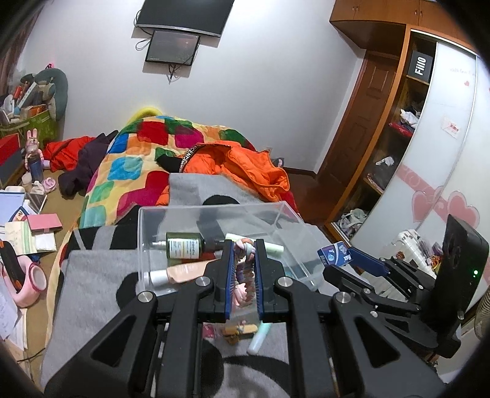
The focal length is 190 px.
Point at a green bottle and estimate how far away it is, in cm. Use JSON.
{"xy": [179, 245], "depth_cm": 24.5}
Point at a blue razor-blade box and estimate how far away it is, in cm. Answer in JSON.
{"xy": [334, 254], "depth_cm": 17.5}
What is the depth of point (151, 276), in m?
0.212
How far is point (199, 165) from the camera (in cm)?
57.4
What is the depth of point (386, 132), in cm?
108.7
